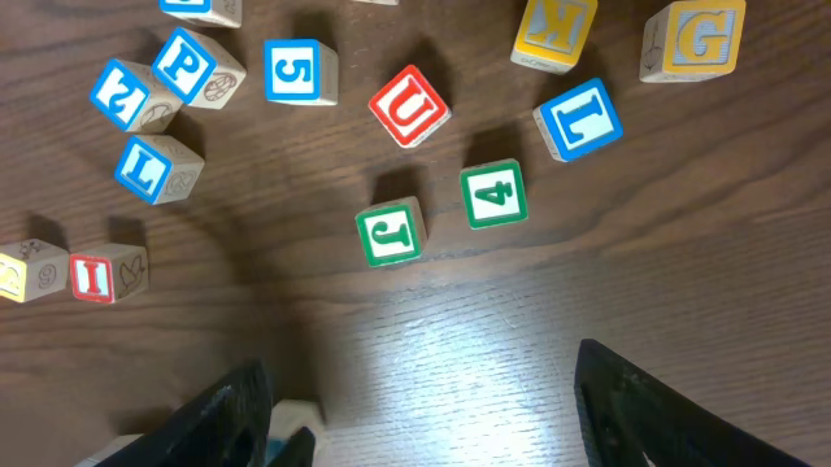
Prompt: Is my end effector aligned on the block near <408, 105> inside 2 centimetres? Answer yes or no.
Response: no

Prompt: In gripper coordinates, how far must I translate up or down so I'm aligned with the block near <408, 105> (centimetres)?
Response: up: 4.1 centimetres

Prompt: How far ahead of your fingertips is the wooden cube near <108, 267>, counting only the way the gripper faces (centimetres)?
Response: 15.3 centimetres

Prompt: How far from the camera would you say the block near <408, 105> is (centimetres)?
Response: 21.0 centimetres

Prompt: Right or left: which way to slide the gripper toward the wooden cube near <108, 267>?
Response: left

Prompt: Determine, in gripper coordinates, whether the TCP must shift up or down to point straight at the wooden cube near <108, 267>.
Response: down

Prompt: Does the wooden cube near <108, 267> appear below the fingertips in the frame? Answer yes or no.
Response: no

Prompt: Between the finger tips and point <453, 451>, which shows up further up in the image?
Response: the finger tips

